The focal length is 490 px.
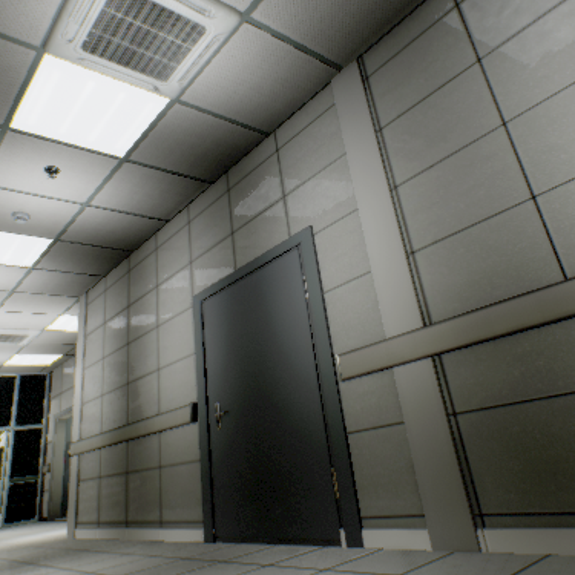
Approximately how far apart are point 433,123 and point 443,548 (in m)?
2.46

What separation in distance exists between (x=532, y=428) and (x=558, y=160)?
1363mm

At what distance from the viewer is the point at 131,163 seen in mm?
4636

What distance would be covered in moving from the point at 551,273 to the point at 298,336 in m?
1.94

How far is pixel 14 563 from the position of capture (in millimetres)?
5157

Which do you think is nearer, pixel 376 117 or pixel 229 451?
pixel 376 117

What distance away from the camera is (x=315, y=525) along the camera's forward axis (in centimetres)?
360

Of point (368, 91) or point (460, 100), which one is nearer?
point (460, 100)

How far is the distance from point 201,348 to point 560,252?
11.3 feet

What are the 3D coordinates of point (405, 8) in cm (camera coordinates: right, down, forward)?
(84, -199, 322)

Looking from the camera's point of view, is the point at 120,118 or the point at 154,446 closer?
the point at 120,118

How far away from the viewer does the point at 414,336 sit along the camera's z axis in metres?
3.03

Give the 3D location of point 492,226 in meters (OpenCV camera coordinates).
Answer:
(1.16, -0.36, 2.73)

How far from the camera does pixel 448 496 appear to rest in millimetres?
2822

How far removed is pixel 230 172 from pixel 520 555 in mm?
3867

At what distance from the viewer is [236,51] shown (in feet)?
11.2

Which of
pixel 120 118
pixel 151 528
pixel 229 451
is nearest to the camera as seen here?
pixel 120 118

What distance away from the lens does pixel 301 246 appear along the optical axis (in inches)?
156

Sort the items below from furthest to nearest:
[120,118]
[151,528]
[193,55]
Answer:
[151,528] > [120,118] > [193,55]

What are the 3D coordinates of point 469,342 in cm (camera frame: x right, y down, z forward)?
(100, 28, 275)

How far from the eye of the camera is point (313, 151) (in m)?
3.99

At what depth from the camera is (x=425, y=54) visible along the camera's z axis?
3172 mm

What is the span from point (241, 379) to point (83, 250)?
10.6ft
